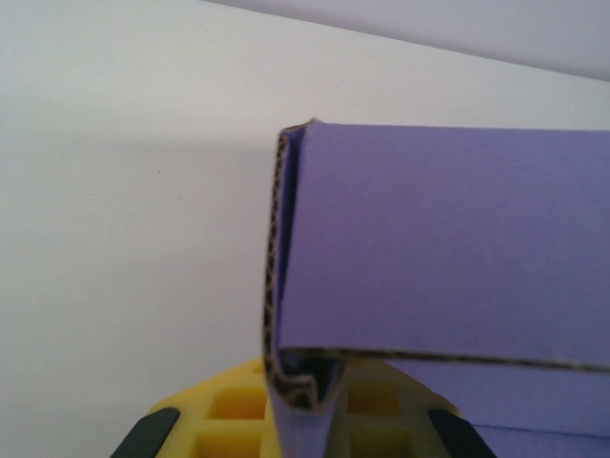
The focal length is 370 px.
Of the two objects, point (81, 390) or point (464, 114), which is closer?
point (81, 390)

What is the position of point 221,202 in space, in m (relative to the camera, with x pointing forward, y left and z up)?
(0.248, 0.053, 0.017)

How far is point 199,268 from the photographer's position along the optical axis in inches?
8.66

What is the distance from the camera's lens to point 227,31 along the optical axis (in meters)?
0.35

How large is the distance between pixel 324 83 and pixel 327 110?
3.8 centimetres

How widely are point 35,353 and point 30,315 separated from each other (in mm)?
20

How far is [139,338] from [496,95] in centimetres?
45.6

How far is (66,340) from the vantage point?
0.592ft

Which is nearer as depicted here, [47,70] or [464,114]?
[47,70]

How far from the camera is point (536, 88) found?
48.6 centimetres

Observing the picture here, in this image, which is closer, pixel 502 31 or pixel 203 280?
pixel 203 280

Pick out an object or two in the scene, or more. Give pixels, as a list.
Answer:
- paper box (448, 239)

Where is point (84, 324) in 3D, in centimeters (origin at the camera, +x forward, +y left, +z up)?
(18.6, 10.9, -4.8)

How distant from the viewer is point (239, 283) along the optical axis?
0.22m

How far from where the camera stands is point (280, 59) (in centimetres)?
35.1

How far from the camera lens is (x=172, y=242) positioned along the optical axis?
22.3cm

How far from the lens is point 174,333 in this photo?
0.646 feet

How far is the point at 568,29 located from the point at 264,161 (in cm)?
47.0
